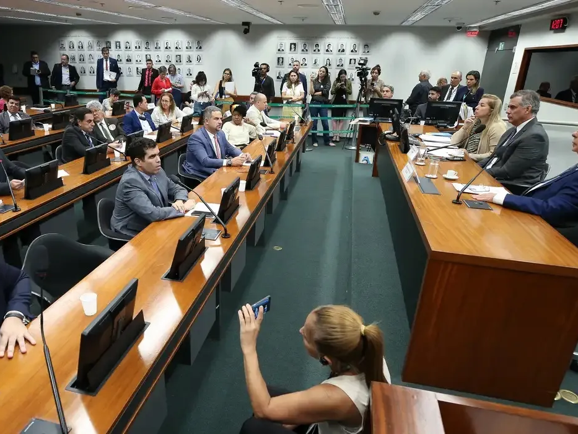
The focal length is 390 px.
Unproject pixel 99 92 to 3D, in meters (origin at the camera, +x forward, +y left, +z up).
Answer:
(10.72, 5.24, 3.43)

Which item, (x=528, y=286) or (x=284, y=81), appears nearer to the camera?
(x=528, y=286)

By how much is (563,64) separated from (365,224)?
4.87m

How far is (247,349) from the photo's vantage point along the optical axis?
142 centimetres

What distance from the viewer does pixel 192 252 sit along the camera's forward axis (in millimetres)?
1999

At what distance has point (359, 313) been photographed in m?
2.75

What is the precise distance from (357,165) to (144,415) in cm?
570

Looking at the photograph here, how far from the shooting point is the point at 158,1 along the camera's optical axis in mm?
6778

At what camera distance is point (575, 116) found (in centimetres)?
575

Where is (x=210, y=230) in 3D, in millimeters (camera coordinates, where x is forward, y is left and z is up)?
(2464, 495, -85)

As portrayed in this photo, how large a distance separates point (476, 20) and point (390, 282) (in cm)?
725

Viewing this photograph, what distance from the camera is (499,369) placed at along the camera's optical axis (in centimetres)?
203

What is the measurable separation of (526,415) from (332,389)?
523 mm

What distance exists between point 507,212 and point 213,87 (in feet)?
33.5

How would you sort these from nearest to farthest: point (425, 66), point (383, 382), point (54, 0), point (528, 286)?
point (383, 382) → point (528, 286) → point (54, 0) → point (425, 66)

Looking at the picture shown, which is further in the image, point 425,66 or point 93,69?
point 93,69

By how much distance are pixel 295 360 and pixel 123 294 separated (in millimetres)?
1372

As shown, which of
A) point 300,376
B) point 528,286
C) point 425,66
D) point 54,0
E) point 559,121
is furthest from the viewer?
point 425,66

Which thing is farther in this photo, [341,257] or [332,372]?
[341,257]

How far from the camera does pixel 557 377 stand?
200cm

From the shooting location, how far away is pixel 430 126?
586 cm

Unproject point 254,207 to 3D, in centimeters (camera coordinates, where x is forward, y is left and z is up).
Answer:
(296, 26, 7)

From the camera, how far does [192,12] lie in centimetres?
800
